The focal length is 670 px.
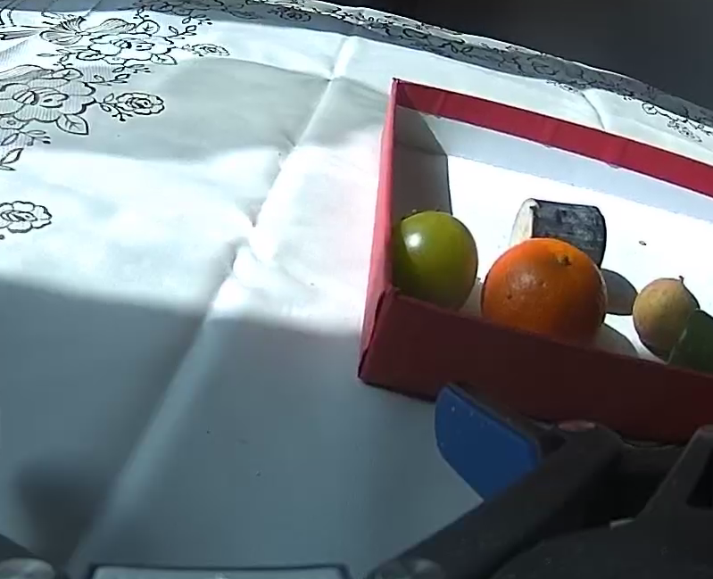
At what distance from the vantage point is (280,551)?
150 mm

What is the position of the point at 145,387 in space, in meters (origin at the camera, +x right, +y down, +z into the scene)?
(-0.059, 0.029, 0.180)

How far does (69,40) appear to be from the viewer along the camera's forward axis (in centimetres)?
38.8

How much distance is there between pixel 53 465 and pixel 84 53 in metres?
0.31

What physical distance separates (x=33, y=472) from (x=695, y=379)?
7.43 inches

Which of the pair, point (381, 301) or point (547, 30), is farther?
point (547, 30)

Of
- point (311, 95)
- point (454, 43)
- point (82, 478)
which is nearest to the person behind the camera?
point (82, 478)

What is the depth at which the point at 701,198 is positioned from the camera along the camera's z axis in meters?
0.35

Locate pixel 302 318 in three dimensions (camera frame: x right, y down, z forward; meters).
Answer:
(-0.018, 0.010, 0.220)

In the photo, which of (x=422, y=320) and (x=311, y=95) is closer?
(x=422, y=320)

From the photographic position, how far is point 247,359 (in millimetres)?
199

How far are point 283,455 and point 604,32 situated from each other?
125.7 centimetres

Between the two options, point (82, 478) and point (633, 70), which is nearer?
point (82, 478)

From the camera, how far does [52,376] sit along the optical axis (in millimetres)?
173

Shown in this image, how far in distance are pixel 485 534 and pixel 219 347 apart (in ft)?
0.46

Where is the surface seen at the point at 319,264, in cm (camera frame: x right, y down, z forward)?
(-1.4, -0.9, 24.6)

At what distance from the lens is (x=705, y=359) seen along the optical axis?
20.3 cm

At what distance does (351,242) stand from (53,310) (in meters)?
0.12

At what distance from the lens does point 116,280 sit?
21.3 cm

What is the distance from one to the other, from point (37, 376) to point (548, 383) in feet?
0.48

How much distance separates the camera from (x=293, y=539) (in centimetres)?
15.3

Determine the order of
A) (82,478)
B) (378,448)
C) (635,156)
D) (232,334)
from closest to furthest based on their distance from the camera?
(82,478), (378,448), (232,334), (635,156)

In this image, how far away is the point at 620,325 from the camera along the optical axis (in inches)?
10.10
